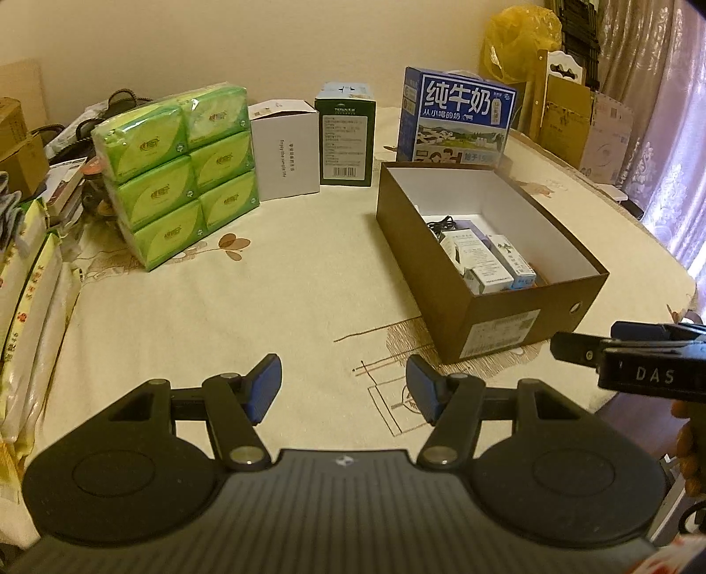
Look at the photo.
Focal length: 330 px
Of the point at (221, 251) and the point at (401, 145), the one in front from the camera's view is the point at (221, 251).
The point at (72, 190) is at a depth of 0.524 m.
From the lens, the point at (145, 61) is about 0.856 m away.
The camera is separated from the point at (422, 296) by 0.431 m.
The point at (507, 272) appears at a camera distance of 0.459 m.
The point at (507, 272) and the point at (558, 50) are 1.360 m apart.
